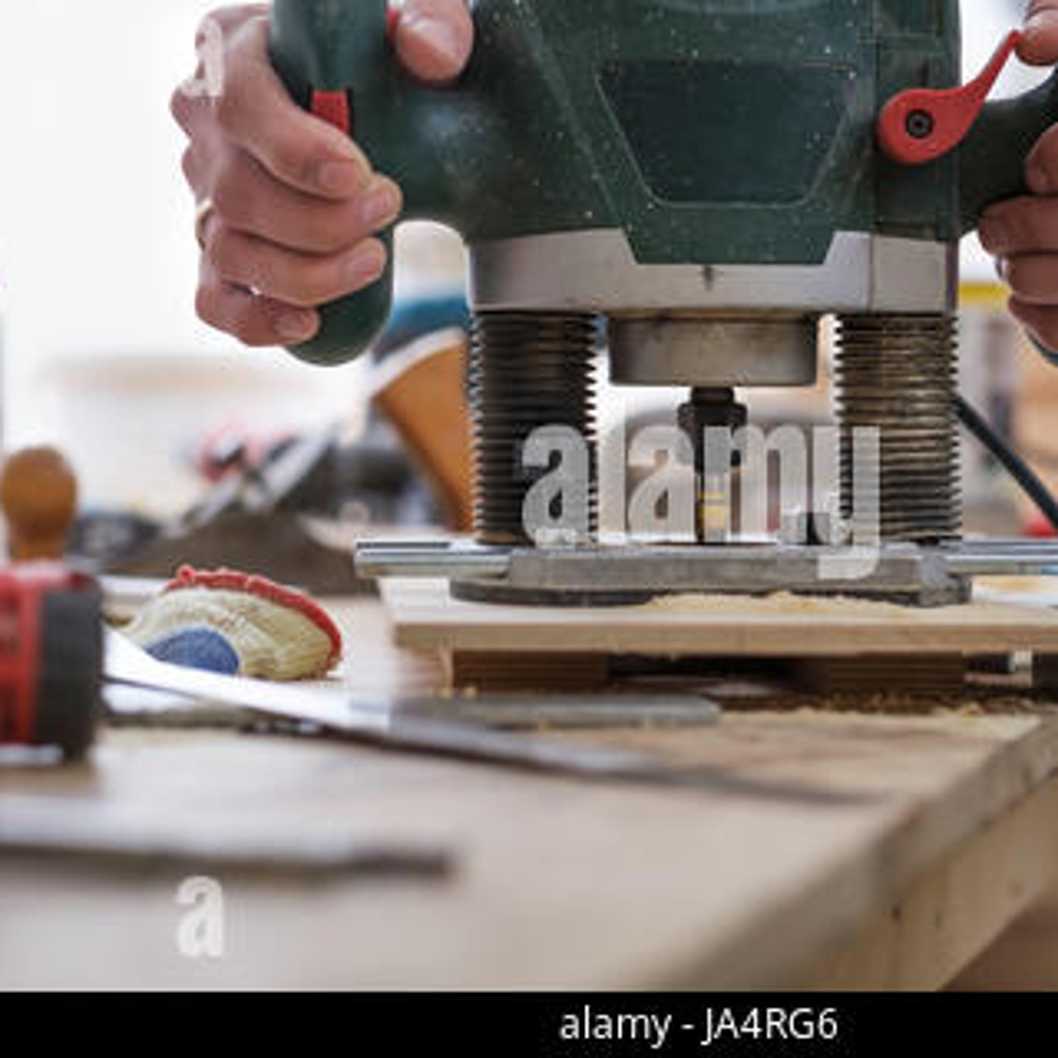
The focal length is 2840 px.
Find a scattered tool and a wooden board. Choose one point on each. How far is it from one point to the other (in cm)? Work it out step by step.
Scattered tool: at (438, 725), depth ≈ 79.1 cm
Wooden board: at (732, 626), depth ≈ 86.5 cm
Gap across the image ≈ 8.6 cm
Depth gap = 86.5 - 79.1 = 7.4 cm
Total distance = √(gap across the image² + depth gap²) = √(8.6² + 7.4²) = 11.3 cm
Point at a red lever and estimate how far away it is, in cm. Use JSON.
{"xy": [937, 114], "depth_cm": 94.2}
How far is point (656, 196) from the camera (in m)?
0.928
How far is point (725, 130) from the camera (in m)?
0.926
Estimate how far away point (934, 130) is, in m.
0.944
